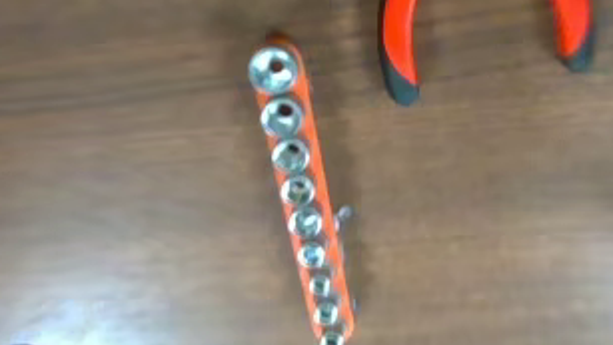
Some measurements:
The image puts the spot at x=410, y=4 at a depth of 21.4 cm.
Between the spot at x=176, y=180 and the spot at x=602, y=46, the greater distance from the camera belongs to the spot at x=176, y=180.
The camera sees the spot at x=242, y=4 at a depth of 23.1 cm.
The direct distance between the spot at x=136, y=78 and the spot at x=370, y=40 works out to 8.7 cm.
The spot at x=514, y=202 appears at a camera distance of 24.5 cm.
